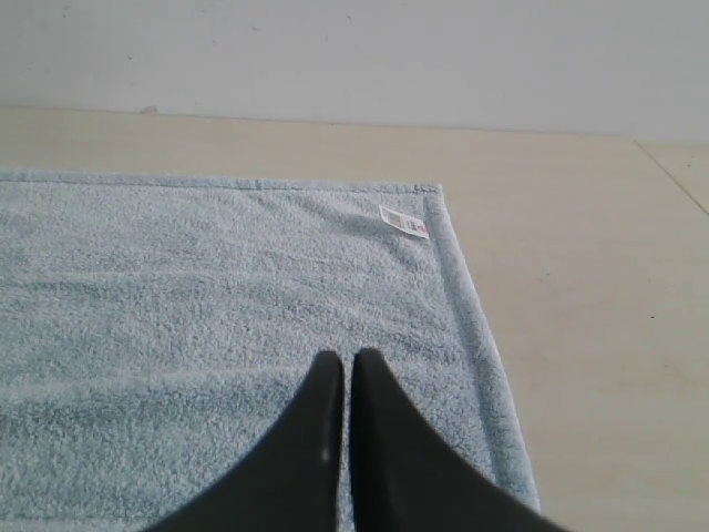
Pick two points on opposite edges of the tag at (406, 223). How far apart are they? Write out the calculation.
Physical size ≈ 4.5 cm
Opposite edges: (380, 214), (426, 230)
Size in the image = √((426 - 380)² + (230 - 214)²) = 49 px
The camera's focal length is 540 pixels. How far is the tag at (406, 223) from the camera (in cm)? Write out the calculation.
Distance from the camera = focal length · physical size / size in the image = 540 · 4.5 / 49 = 49.6 cm
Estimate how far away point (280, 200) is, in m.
0.51
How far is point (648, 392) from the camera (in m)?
0.34
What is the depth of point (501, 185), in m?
0.56
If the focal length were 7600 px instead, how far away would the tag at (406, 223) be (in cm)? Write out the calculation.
Distance from the camera = focal length · physical size / size in the image = 7600 · 4.5 / 49 = 698.0 cm
